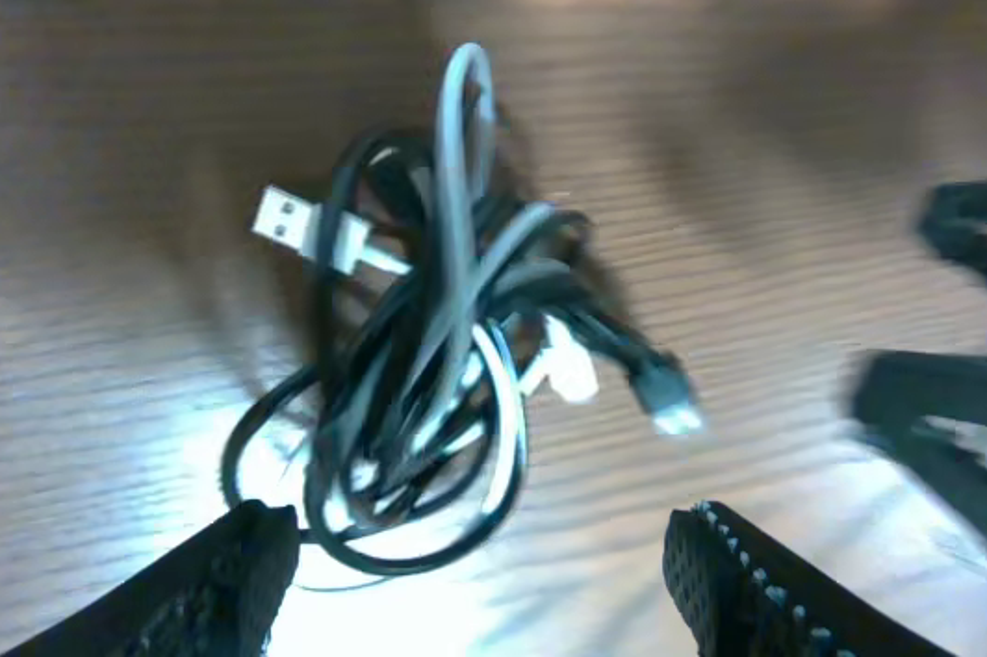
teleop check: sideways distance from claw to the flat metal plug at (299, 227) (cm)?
left 4.5 cm
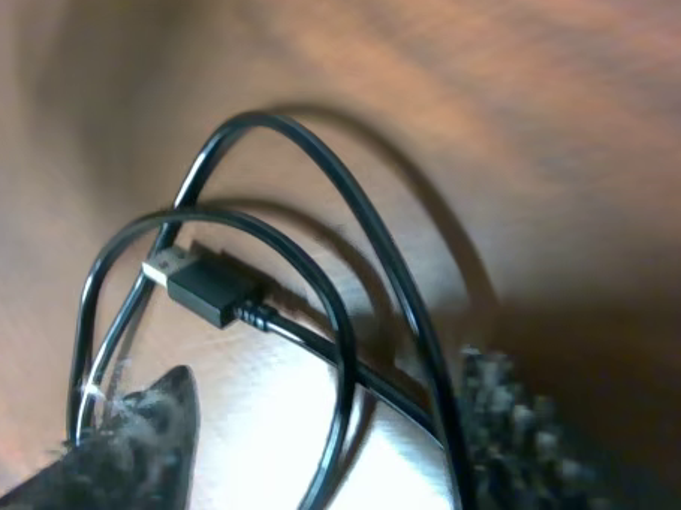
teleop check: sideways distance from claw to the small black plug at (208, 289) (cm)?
left 2.9 cm
